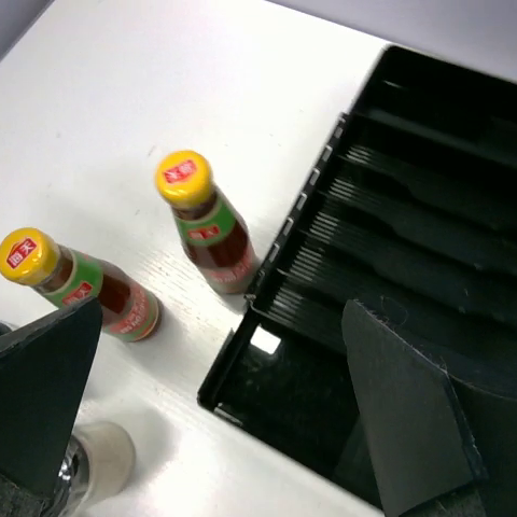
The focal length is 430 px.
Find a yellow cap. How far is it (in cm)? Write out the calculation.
Position in the image: (28, 253)
Edges: (1, 243), (54, 270)
Span in the image = sqrt((54 - 1)^2 + (270 - 243)^2) = 59 px
Actual span ≈ 3.3 cm
Depth = focal length * actual span / span in the image = 430 * 3.3 / 59 = 24.1 cm
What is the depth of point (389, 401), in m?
0.103
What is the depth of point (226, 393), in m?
0.375
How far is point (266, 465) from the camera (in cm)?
35.4
